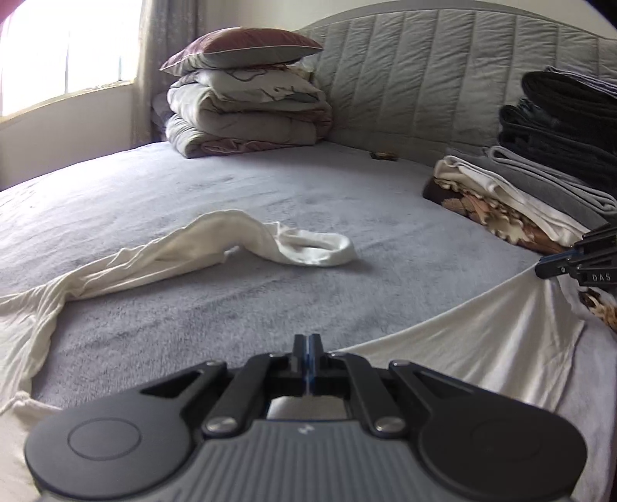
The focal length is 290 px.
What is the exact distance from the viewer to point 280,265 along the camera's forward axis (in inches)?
11.17

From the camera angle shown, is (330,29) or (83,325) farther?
(330,29)

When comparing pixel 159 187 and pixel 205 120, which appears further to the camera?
pixel 205 120

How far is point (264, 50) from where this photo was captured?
0.674m

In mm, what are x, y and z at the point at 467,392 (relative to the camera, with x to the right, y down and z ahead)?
(47, 35, 69)

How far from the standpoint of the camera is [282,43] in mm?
686

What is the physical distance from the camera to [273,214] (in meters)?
0.402

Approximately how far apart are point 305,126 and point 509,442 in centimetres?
106.8

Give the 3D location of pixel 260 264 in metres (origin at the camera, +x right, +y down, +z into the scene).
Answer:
(-0.044, -0.008, 0.285)

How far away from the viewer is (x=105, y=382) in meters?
0.150

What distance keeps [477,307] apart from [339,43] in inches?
48.47

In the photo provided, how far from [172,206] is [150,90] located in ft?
6.807

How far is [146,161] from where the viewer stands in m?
0.811

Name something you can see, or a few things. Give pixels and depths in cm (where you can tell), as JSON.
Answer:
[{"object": "quilted grey headboard", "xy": [424, 77], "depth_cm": 70.6}, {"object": "bright window", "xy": [65, 50]}, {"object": "curtain", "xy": [162, 34]}, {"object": "grey plush bedspread", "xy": [269, 185], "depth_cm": 52.4}, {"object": "maroon pillow", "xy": [246, 48], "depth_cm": 63.9}]

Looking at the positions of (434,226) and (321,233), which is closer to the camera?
(321,233)

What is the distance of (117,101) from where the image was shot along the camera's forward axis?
1.660 meters

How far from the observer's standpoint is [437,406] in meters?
0.063

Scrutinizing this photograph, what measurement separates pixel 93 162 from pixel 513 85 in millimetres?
1600
